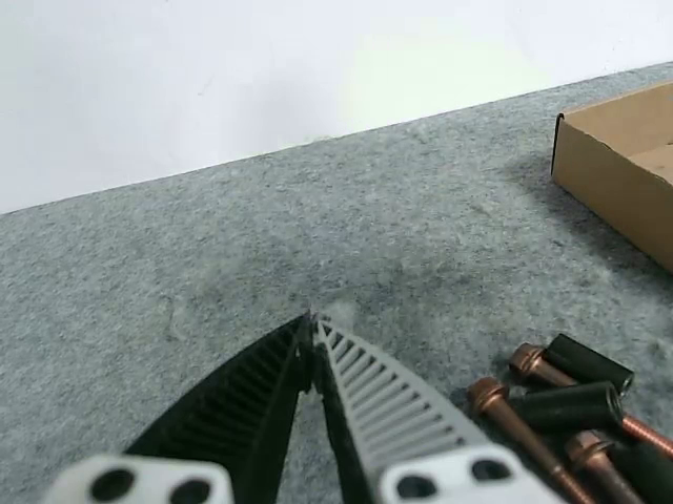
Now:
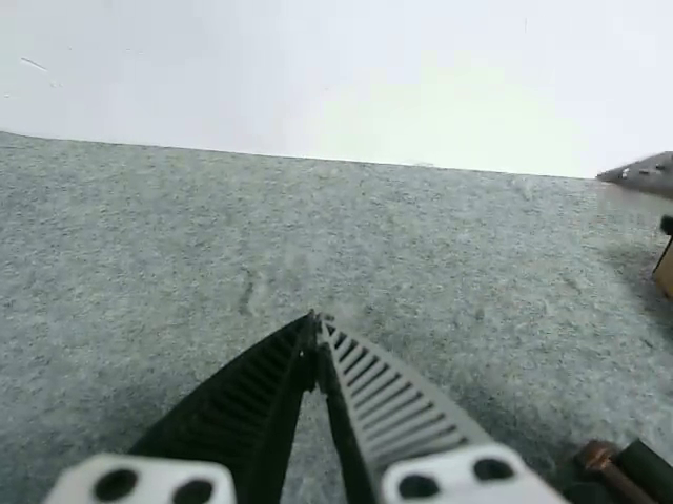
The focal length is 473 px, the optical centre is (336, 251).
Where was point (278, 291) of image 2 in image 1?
[201, 307]
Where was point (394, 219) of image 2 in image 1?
[303, 201]
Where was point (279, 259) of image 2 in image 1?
[197, 276]
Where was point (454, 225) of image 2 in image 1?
[361, 188]
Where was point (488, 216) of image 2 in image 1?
[391, 170]
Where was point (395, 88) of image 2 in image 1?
[267, 73]
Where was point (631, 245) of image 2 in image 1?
[527, 155]
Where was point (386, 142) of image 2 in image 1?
[278, 128]
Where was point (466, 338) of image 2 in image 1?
[390, 293]
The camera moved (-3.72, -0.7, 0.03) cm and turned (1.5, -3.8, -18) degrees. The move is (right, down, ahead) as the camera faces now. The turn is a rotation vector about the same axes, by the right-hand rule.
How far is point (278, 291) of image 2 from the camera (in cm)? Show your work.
In image 1: (201, 307)
Lens distortion: small
With the camera's turn undone = (201, 307) rotated by (-1.5, 3.8, 18) degrees = (221, 279)
Disparity in x = 221 - 278 = -57 px
Pixels from centre = 221 - 336 = -115 px
Depth = (focal length × move right - pixels from centre × move ahead) / disparity = (473 × (-3.72) - (-115) × 0.03) / (-57) = (-1759.56 - (-3.45)) / (-57) = -1756.11 / (-57) = 30.8 cm
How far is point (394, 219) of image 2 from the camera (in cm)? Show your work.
In image 1: (303, 201)
Lens distortion: small
With the camera's turn undone = (303, 201) rotated by (-1.5, 3.8, 18) degrees = (349, 211)
Disparity in x = 349 - 394 = -45 px
Pixels from centre = 349 - 336 = 13 px
Depth = (focal length × move right - pixels from centre × move ahead) / disparity = (473 × (-3.72) - 13 × 0.03) / (-45) = (-1759.56 - 0.39) / (-45) = -1759.95 / (-45) = 39.1 cm
